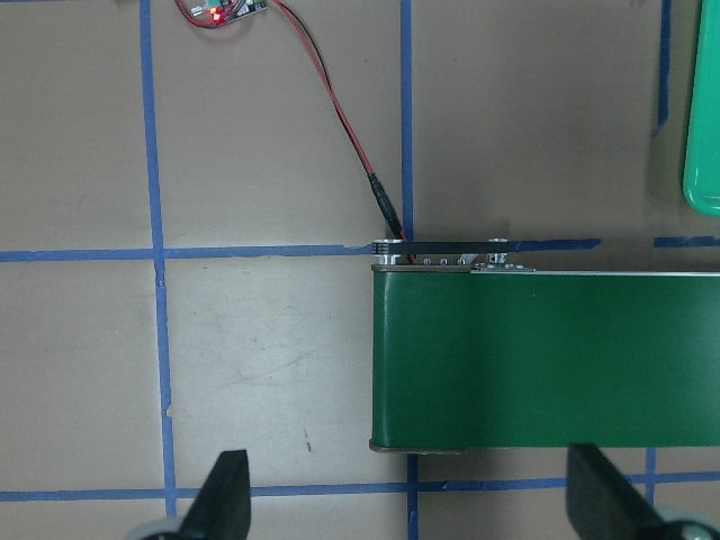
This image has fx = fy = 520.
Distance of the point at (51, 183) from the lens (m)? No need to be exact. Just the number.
0.49
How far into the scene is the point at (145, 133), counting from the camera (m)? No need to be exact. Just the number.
0.49
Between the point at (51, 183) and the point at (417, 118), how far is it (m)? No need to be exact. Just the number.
0.35
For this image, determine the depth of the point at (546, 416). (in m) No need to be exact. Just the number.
0.44
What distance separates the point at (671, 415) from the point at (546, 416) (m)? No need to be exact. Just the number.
0.11
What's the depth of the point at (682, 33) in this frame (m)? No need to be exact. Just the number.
0.49
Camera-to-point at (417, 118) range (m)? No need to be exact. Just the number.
0.49
